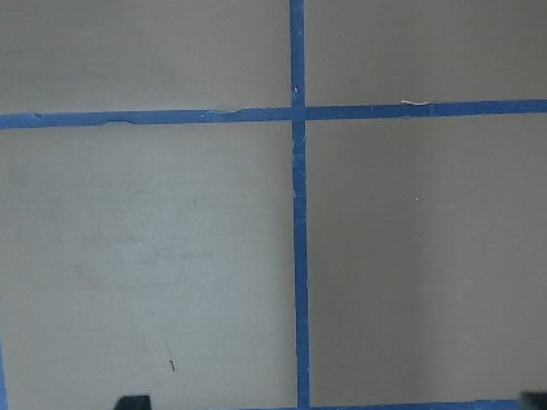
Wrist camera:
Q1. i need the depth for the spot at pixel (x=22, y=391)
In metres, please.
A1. The camera is 0.484 metres from the spot at pixel (x=22, y=391).

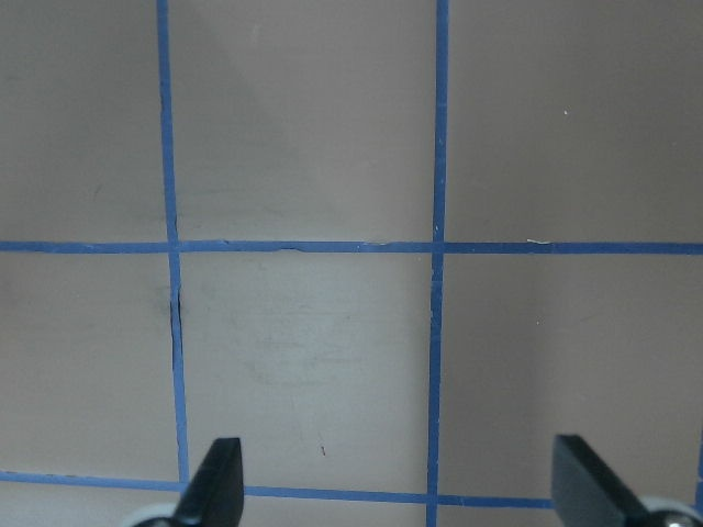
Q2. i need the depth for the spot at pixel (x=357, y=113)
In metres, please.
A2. The camera is 0.440 metres from the spot at pixel (x=357, y=113).

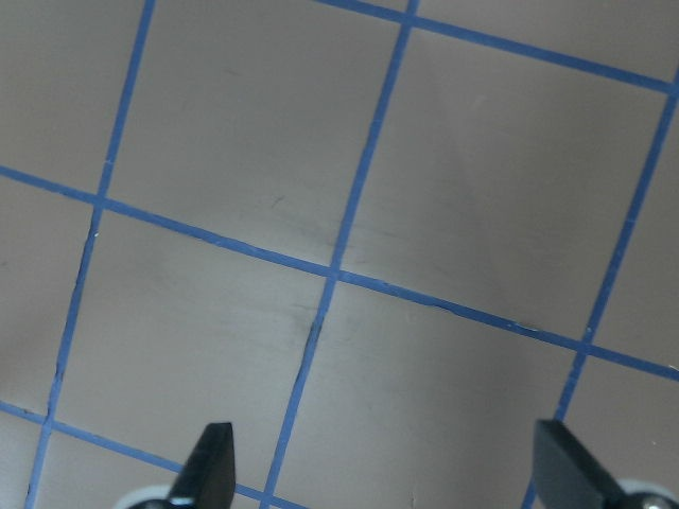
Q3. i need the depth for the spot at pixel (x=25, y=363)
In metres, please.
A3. The camera is 0.509 metres from the spot at pixel (x=25, y=363).

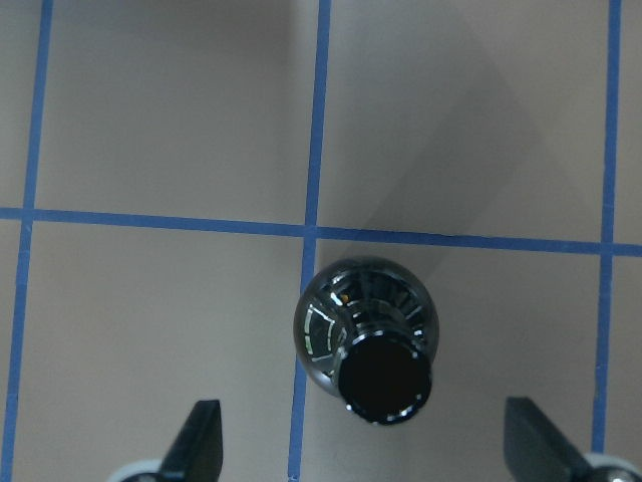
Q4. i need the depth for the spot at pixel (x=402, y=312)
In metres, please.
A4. The camera is 0.212 metres from the spot at pixel (x=402, y=312).

